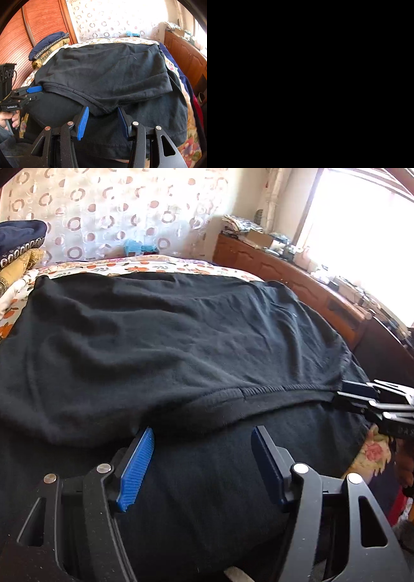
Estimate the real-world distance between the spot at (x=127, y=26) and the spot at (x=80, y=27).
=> 1.25 metres
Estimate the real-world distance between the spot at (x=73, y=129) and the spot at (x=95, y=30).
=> 2.28 metres
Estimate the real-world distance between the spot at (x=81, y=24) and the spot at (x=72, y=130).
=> 2.42 metres
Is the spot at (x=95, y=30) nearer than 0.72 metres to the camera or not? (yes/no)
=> No
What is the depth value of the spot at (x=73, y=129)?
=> 0.07 metres
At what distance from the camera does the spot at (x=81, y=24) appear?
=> 1.64 metres
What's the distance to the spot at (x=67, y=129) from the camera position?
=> 0.07 metres
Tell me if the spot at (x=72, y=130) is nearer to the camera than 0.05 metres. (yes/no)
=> No
